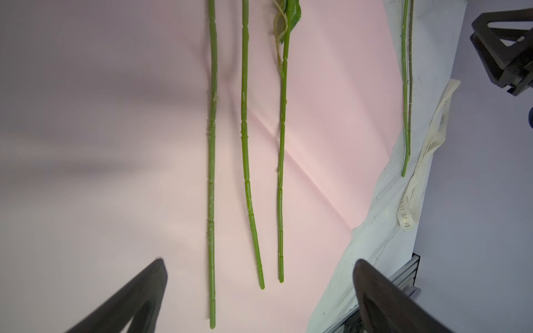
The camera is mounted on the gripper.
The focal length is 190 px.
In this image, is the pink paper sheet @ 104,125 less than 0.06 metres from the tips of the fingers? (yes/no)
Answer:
no
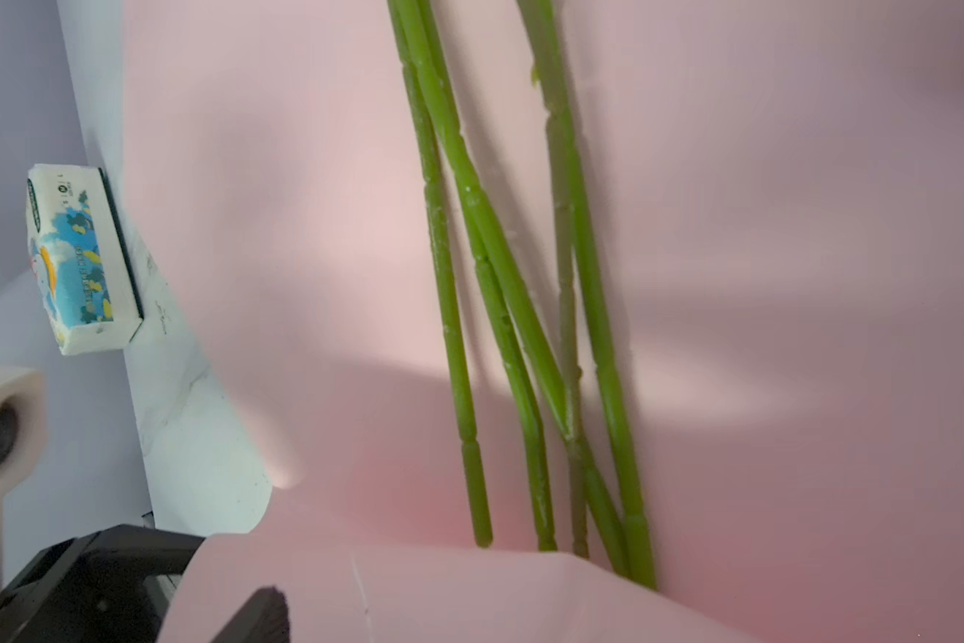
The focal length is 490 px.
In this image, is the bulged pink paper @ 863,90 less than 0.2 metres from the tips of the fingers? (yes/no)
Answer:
yes
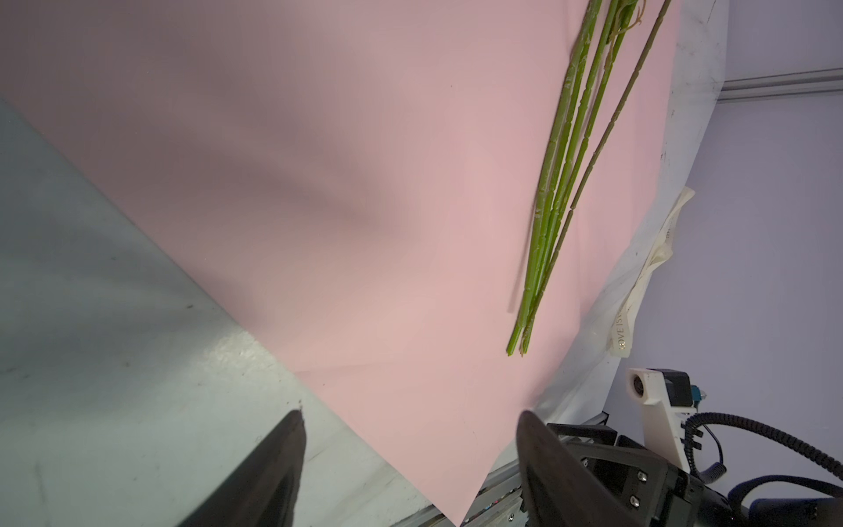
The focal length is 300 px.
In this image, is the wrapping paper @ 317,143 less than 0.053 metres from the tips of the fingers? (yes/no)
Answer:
no
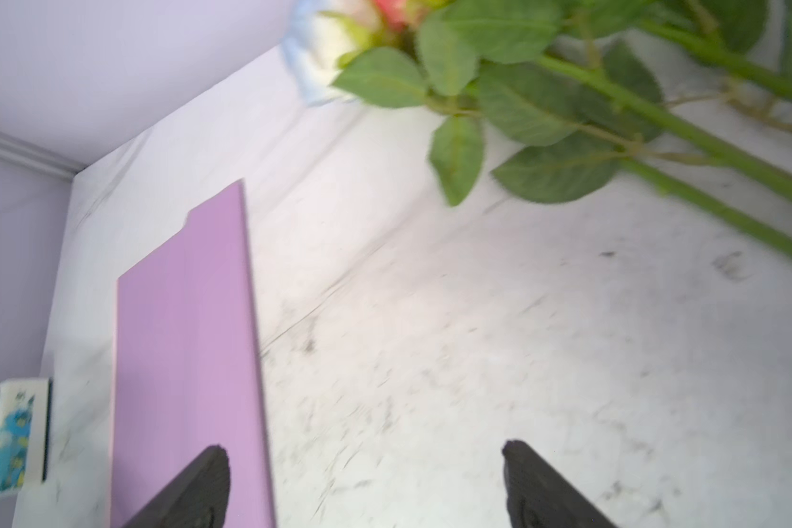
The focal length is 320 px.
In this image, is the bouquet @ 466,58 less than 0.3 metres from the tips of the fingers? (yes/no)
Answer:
yes
